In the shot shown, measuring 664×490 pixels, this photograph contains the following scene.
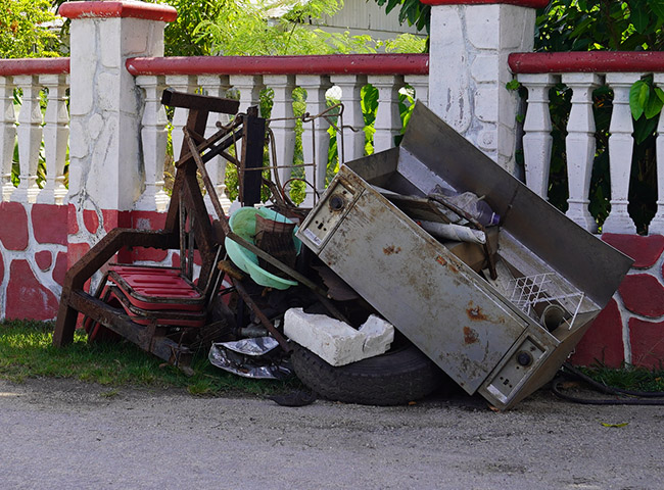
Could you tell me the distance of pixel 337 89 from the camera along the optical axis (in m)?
9.99

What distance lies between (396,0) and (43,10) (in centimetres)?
596

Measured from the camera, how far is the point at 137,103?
20.6 ft

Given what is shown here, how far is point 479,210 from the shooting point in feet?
16.1

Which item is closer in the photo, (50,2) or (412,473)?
(412,473)

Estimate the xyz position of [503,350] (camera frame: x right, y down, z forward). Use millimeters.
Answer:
(719, 444, 4332)

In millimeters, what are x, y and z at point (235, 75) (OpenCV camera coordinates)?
(-556, -980, 5941)

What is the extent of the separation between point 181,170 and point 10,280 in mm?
2187

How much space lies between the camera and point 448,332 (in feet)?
14.5

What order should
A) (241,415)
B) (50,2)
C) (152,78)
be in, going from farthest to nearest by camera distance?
(50,2)
(152,78)
(241,415)

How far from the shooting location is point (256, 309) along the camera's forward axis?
15.8 ft

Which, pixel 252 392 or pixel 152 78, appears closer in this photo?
pixel 252 392

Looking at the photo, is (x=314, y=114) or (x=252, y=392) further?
(x=314, y=114)

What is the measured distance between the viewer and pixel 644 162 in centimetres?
562

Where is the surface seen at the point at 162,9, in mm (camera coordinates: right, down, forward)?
(-1026, -1428, 6254)

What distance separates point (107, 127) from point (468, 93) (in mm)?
2253

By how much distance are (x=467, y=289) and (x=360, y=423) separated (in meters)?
0.73

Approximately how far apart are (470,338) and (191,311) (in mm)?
1484

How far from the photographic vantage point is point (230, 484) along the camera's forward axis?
11.0ft

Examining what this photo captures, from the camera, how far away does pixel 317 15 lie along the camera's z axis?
515 inches

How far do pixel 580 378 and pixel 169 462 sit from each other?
7.36 ft

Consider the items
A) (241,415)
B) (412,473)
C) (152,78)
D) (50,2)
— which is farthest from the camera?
(50,2)

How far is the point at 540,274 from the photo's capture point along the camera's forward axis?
4.89m
